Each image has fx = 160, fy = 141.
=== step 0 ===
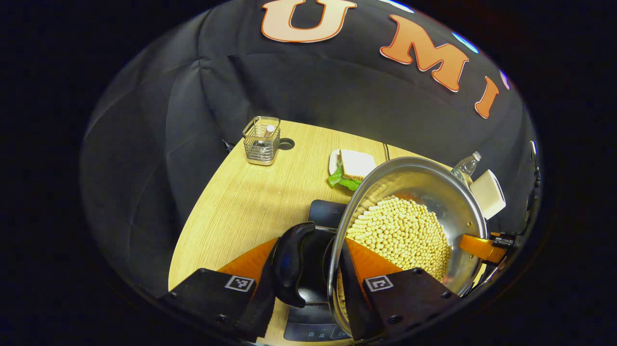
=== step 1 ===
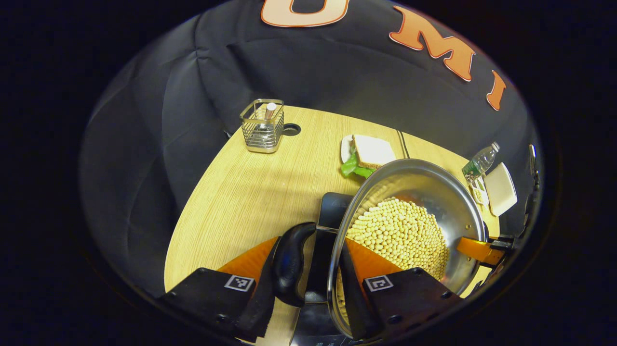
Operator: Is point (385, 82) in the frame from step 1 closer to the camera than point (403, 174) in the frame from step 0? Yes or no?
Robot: No
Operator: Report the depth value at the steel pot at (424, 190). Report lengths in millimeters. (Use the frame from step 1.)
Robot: Approximately 191mm
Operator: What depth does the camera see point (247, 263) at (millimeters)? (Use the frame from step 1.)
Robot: Approximately 87mm
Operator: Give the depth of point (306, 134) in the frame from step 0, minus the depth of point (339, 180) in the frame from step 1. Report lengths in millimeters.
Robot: 221mm
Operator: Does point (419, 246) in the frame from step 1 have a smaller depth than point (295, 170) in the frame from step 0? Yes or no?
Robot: Yes
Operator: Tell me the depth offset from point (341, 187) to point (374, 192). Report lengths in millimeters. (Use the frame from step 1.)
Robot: Approximately -152mm
